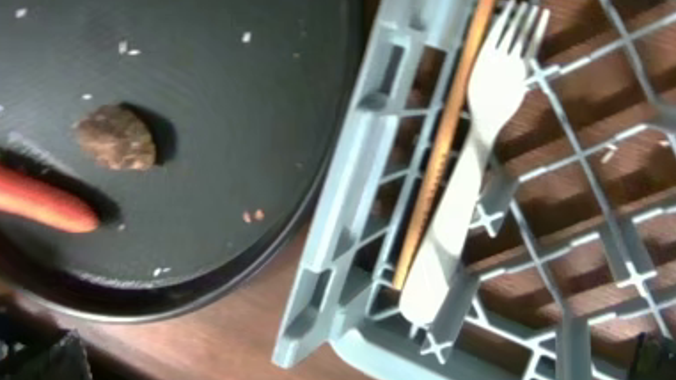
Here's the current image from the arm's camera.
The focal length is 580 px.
**I want to know how far pixel column 87, row 300 is from the camera. Answer in a sentence.**
The range from the camera to pixel column 87, row 300 is 15.3 inches.

**Give me the range from the camera to pixel column 483, row 357. Answer in a sentence.**
The z-distance from the camera to pixel column 483, row 357 is 12.1 inches.

**Is pixel column 322, row 347 less than 8 inches away from where the picture was taken? Return a boolean.**
False

**Which is farther out, pixel column 446, row 79 or pixel column 16, row 105? Answer in a sentence.**
Given pixel column 446, row 79 and pixel column 16, row 105, the farther one from the lens is pixel column 16, row 105.

**Estimate depth: pixel column 119, row 91. Answer in a sentence.**
The camera's distance to pixel column 119, row 91 comes out to 14.4 inches.

**Work out how far pixel column 22, row 59 is from the camera's viewpoint. Answer in a sentence.**
The distance between the lens and pixel column 22, row 59 is 15.3 inches.

